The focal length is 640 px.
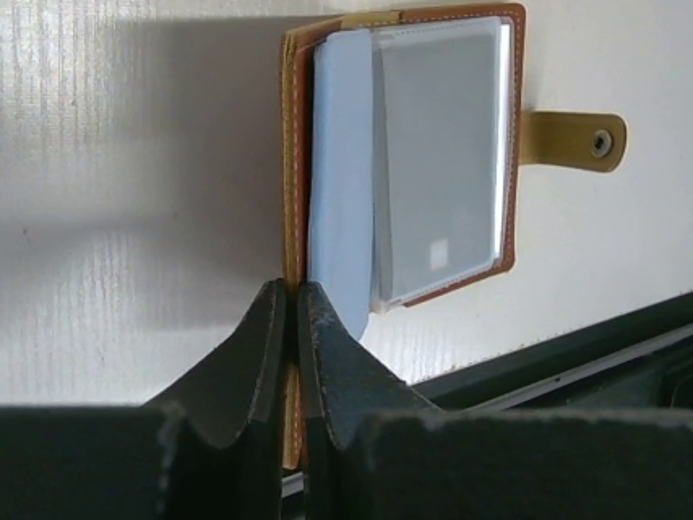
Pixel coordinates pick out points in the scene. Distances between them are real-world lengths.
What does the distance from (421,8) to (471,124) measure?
0.136 feet

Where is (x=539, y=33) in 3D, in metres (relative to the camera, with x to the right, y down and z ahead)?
(0.074, -0.087, 0.246)

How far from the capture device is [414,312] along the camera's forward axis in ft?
0.82

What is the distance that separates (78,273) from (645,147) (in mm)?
270

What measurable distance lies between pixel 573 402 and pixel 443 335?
0.377 feet

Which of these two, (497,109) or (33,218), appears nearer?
(33,218)

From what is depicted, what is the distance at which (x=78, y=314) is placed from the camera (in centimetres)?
16.8

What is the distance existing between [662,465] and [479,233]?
206 mm

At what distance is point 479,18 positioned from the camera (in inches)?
8.24

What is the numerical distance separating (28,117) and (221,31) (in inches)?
2.19

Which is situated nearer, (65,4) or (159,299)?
(65,4)

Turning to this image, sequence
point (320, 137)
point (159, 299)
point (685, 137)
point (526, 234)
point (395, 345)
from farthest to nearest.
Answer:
point (685, 137)
point (526, 234)
point (395, 345)
point (159, 299)
point (320, 137)

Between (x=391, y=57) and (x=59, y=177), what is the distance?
0.10 m

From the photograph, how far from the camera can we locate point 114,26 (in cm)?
15.1

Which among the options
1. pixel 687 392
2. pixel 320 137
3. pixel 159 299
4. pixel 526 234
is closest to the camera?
pixel 320 137

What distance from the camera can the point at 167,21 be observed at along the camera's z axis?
0.520ft

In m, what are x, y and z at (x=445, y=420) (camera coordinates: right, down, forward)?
(0.005, 0.008, 0.034)

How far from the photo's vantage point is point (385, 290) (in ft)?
0.70

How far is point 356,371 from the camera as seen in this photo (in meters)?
0.09

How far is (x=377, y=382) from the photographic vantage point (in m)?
0.09

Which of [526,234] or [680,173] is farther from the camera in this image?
[680,173]

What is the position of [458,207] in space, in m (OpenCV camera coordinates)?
(0.039, -0.019, 0.224)

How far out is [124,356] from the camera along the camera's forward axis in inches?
7.10
